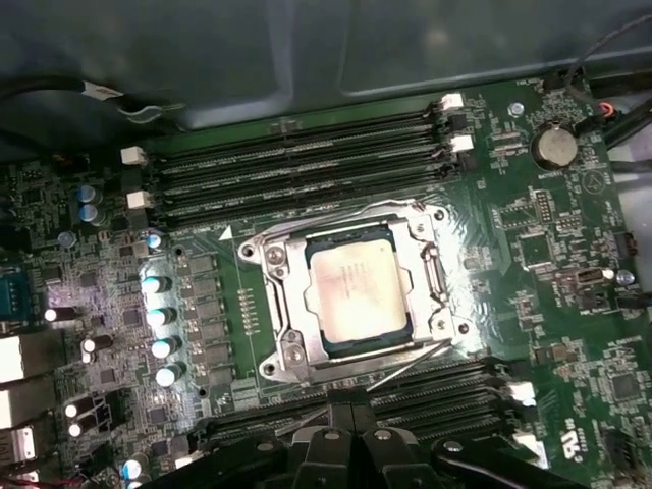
(1) Estimate the camera's range to the spot at (131, 372). In cm, please.
Solution: About 18.4 centimetres from the camera.
(2) What's the range from the camera to the cpu at (357, 288) (cm)?
Solution: Roughly 18.5 centimetres.
(3) Depth of the motherboard at (551, 294) from the viewer (cm)?
Solution: About 19.9 centimetres.
(4) How far from the camera would you say the socket at (280, 286) is (cm)?
Solution: Somewhere near 18.6 centimetres.
(5) distance from camera to the spot at (505, 116) (cm)?
Solution: I'd estimate 20.6 centimetres.
(6) Based on this photo, what's the distance between the socket at (280, 286) and the spot at (150, 315) (cm)?
Solution: Estimated: 5.9 centimetres.
(7) Camera distance of the spot at (381, 175) (cm)?
Solution: The camera is 19.8 centimetres from the spot at (381, 175).
(8) checking depth order, the spot at (347, 31) or the spot at (299, 294) nearer the camera?
Solution: I'd say the spot at (347, 31).
